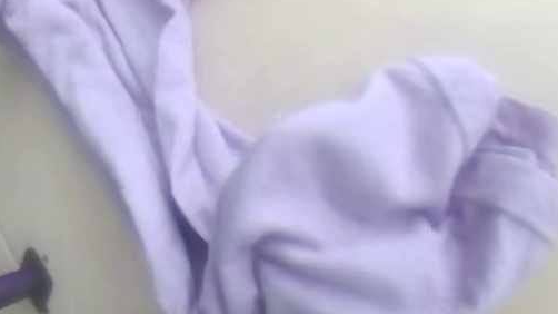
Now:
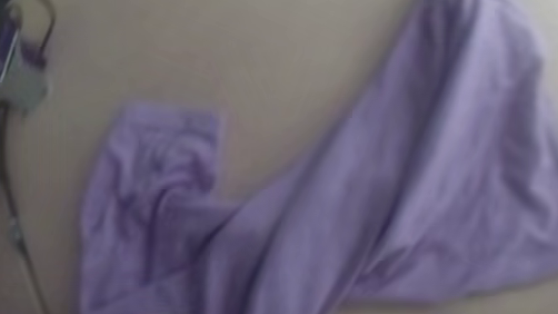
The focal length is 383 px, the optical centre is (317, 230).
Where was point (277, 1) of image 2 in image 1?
out of view
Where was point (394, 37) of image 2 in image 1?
out of view
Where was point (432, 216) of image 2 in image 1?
out of view
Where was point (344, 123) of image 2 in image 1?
out of view
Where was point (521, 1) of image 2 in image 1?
out of view
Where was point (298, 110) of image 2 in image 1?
out of view
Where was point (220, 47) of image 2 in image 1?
out of view
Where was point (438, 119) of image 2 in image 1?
out of view
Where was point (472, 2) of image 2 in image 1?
out of view
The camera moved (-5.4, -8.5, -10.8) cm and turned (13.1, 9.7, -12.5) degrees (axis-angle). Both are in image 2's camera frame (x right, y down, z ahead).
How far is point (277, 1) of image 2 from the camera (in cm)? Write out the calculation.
Same point in image 1: out of view, so can't triangulate
Depth ≈ 33.3 cm
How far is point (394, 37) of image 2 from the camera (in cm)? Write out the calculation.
Same point in image 1: out of view, so can't triangulate
Depth ≈ 31.5 cm
